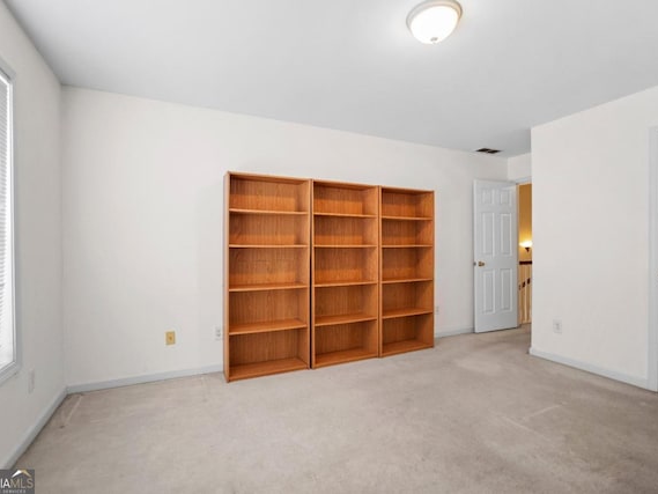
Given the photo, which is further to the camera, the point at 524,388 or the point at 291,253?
the point at 291,253

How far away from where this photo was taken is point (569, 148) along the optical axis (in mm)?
3273

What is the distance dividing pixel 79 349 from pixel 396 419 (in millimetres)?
2515

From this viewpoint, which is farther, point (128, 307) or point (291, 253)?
point (291, 253)

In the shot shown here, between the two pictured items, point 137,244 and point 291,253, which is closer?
point 137,244

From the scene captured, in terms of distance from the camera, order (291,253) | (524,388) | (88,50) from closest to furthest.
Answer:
(88,50) < (524,388) < (291,253)

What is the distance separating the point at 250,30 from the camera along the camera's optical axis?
2016mm

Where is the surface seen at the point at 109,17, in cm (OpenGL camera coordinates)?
(-126, 131, -191)

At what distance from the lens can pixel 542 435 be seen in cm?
203

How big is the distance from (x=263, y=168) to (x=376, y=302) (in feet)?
5.90

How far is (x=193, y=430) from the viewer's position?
2.12m

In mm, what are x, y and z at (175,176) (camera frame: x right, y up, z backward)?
(-1377, 631, -2982)

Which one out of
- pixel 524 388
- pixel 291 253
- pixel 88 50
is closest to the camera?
pixel 88 50

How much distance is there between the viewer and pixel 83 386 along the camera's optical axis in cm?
267

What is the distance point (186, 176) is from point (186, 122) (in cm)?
50

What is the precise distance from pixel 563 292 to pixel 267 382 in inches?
119

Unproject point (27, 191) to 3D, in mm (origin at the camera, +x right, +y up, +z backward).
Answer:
(-1828, 336, -2021)

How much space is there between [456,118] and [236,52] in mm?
2224

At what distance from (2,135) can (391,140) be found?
11.2 feet

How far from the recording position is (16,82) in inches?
74.7

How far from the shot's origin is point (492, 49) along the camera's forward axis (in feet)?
7.11

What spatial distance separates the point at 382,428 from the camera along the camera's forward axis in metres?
2.13

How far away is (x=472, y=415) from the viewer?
2.28 metres
